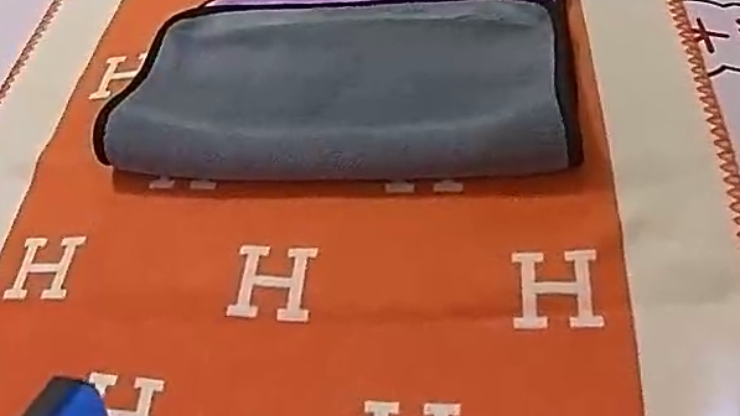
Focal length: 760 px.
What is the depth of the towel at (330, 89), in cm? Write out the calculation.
Real span ~ 30.6 cm
Opposite edges: (98, 115), (573, 63)
Span in the image = sqrt((573 - 98)**2 + (115 - 63)**2) = 478 px
Depth = focal length * real span / span in the image = 760 * 30.6 / 478 = 48.7 cm
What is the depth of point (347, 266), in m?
0.402
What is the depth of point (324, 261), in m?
0.406
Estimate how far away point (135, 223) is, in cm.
43.7
